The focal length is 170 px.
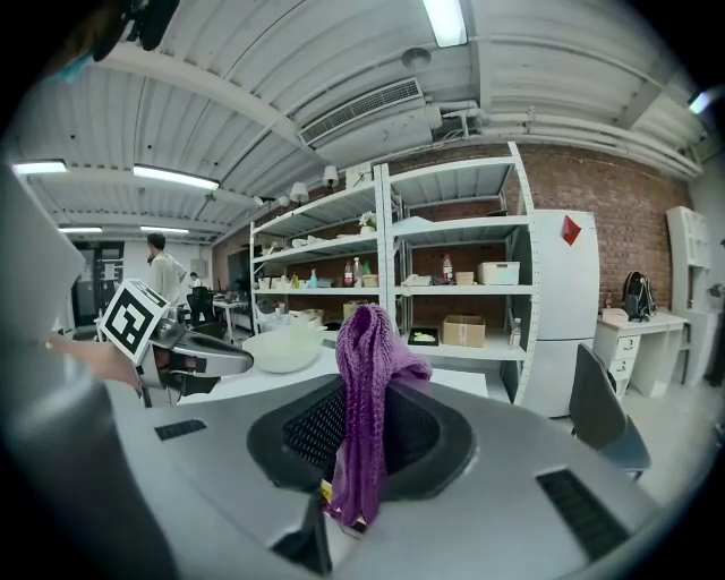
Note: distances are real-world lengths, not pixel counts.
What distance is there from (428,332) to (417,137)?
1959 mm

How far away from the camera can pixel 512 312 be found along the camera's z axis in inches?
48.01

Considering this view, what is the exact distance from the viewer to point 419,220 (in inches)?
43.50

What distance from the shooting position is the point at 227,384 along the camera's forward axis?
0.411 meters

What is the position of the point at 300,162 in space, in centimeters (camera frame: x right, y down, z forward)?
(-93.3, -190.9, 213.8)

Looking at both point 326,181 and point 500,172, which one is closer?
point 500,172

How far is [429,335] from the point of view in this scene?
1.281 meters

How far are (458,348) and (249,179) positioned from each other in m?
3.656

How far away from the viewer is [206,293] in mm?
2612

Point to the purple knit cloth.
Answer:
(368,351)

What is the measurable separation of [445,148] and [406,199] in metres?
0.841

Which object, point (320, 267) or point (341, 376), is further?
point (320, 267)

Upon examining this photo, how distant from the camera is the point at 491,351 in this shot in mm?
938

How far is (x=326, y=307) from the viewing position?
2.377 m

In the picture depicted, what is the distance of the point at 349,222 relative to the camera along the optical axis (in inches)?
82.23

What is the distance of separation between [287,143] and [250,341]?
7.918ft

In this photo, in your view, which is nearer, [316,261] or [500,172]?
[500,172]

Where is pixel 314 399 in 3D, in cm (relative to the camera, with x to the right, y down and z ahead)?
(-2.2, 4.9, 6.9)
